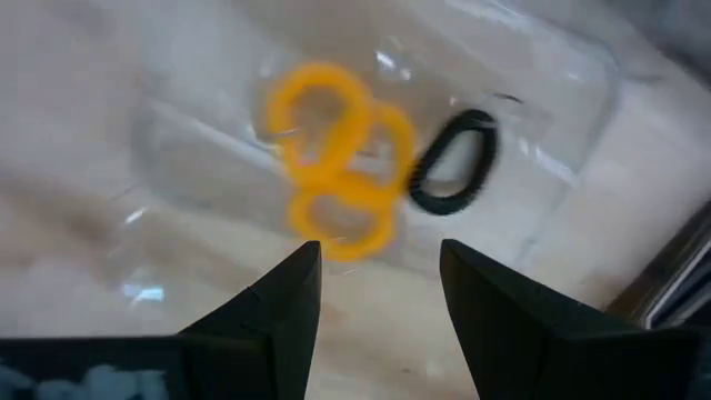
does the orange keychain at <324, 178> fall within 5 centimeters of gripper tips
Yes or no? no
in the cam frame, jaws up or down toward the black spring keychain at <472, 121> up
the depth at the black spring keychain at <472, 121>? approximately 18.9 centimeters
Where does the black spring keychain at <472, 121> sit, left or right, with respect to the gripper? right
